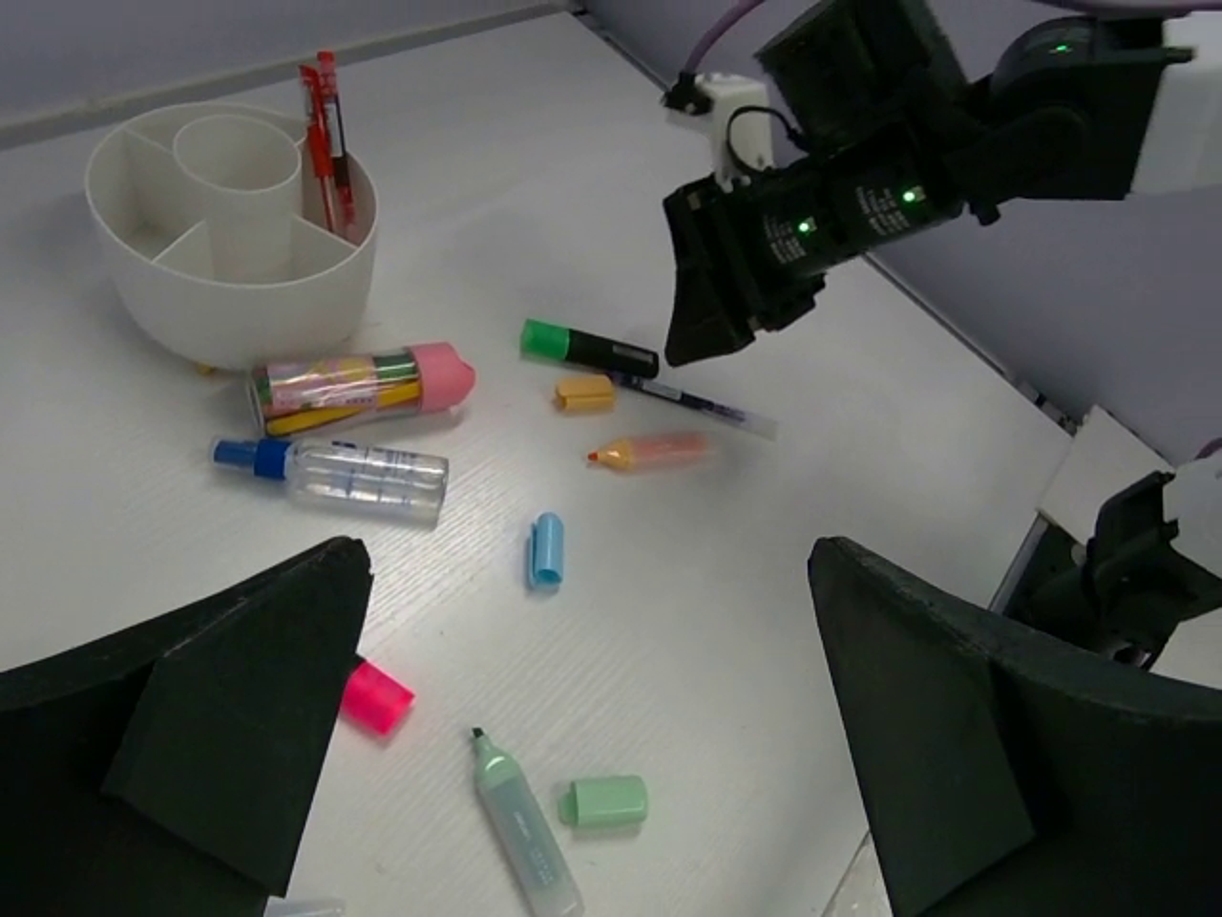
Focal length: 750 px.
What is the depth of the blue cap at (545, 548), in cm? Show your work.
True span ≈ 4.5 cm
Edges: (545, 514), (545, 589)
Span in the image = 589 - 514 = 75 px
Depth = focal length · true span / span in the image = 750 · 4.5 / 75 = 45.0 cm
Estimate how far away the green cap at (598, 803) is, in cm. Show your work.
True span ≈ 4.7 cm
Edges: (559, 806), (649, 800)
Span in the image = √((649 - 559)² + (806 - 800)²) = 90 px
Depth = focal length · true span / span in the image = 750 · 4.7 / 90 = 39.2 cm
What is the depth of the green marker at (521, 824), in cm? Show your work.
True span ≈ 2.4 cm
Edges: (499, 835), (543, 814)
Span in the image = √((543 - 499)² + (835 - 814)²) = 49 px
Depth = focal length · true span / span in the image = 750 · 2.4 / 49 = 36.7 cm
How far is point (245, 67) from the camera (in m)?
0.612
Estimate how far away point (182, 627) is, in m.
0.097
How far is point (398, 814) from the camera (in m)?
0.364
